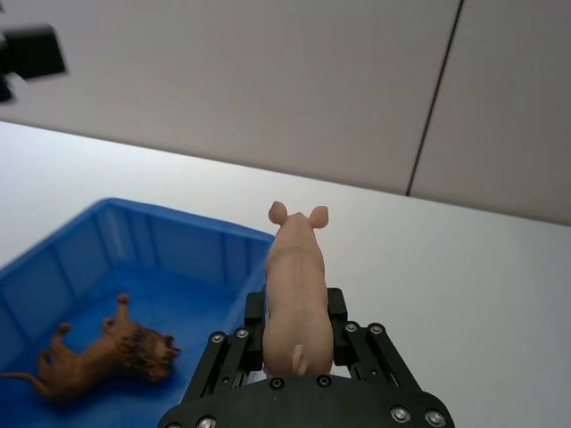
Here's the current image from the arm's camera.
Looking at this photo, what's the depth of the surface at column 465, row 380? The surface at column 465, row 380 sits about 10.8 inches away.
Is the distance from the camera to the pale pink doll at column 298, row 285 greater than the distance to the surface at column 540, row 262? (yes/no) no
Which is farther out, the brown doll at column 103, row 351 or the blue box at column 169, row 232? My answer is the blue box.
How far off is the surface at column 204, row 114 from whoever took this picture? Maybe 21.0 inches.
Tell me the distance between the surface at column 540, row 262 and the brown doll at column 103, row 351. Close to 17.5 inches.
